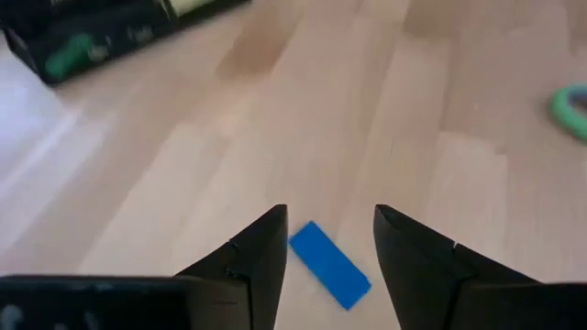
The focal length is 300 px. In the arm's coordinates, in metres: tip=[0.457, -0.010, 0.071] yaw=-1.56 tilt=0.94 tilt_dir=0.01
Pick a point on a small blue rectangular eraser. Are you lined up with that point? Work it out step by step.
Small blue rectangular eraser: at (329, 264)
Spot straight below the gripper: (314, 270)
Error right in the image ≈ 0.009 m
Error up in the image ≈ 0.004 m
Image right, in the arm's axes = (cos(yaw), sin(yaw)) = (cos(-1.56), sin(-1.56)) = (0.011, -1.000)
Image up, in the arm's axes = (-sin(yaw), cos(yaw)) = (1.000, 0.011)
Move = error right × image right + error up × image up = 0.009 × (0.011, -1.000) + 0.004 × (1.000, 0.011) = (0.004, -0.009) m
Goal = tip + move = (0.457, -0.010) + (0.004, -0.009) = (0.461, -0.019) m
Length of the move = √(0.004² + (-0.009)²) = 0.010 m
Lined up (within 0.02 m)? 0.010 < 0.02, so yes
